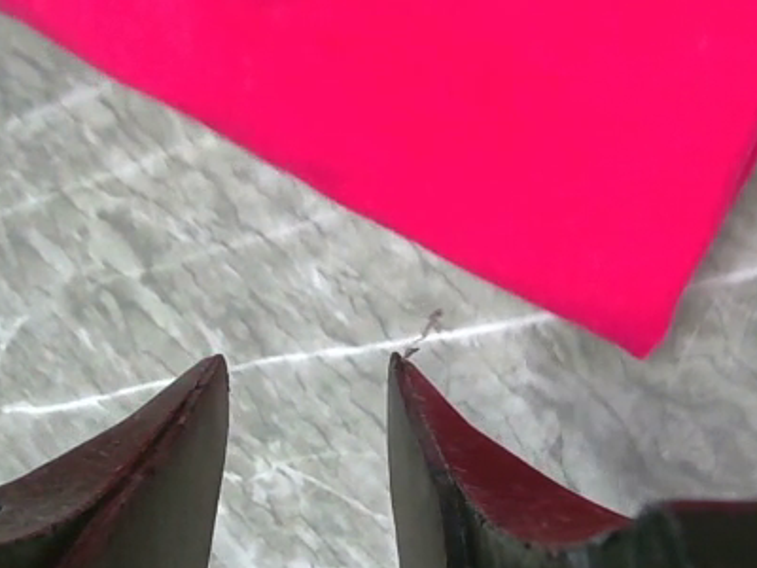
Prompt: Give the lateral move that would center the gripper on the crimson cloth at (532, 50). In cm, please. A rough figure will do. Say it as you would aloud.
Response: five centimetres to the right

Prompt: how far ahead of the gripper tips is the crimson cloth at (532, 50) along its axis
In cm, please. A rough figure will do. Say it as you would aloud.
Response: seven centimetres

